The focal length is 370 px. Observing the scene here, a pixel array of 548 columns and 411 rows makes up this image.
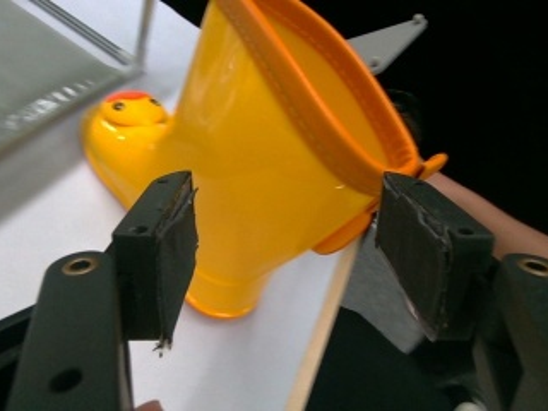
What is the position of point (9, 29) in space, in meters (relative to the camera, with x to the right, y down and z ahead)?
(-0.248, -0.165, 0.339)

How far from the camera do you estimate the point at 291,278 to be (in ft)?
1.039

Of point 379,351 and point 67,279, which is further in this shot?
point 379,351

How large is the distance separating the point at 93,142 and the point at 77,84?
8.8cm

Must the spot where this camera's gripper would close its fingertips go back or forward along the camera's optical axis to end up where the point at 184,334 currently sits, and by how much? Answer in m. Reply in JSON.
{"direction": "forward", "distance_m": 0.146}

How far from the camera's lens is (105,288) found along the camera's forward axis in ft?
0.212

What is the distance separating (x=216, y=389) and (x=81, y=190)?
0.581 feet

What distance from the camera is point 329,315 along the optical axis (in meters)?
0.319

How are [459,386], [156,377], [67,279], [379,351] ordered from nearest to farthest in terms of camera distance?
[67,279] → [156,377] → [379,351] → [459,386]

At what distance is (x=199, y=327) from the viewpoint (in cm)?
26.1

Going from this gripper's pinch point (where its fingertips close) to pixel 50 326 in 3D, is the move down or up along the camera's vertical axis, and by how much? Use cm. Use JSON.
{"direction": "down", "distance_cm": 2.3}

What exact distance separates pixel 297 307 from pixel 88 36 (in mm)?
341

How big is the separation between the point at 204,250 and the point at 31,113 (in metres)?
0.201

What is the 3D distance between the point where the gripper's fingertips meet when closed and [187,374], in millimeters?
186

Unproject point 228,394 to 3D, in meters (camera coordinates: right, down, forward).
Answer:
(-0.030, 0.125, 0.244)

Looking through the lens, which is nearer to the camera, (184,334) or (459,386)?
(184,334)

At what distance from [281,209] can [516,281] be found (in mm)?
124

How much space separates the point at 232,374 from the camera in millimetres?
252

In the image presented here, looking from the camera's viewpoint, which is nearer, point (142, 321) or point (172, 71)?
point (142, 321)

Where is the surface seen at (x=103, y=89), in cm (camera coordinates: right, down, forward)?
(-15.9, -10.8, 34.0)

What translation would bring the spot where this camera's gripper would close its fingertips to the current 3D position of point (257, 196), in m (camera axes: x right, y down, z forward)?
(-0.010, 0.000, 0.076)

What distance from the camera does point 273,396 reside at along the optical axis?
0.256 metres

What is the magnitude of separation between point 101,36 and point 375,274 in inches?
43.47

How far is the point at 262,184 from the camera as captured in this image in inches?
7.04

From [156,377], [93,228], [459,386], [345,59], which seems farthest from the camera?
[459,386]

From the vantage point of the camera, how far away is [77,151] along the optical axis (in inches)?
11.80

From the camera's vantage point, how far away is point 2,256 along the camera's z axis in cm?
23.4
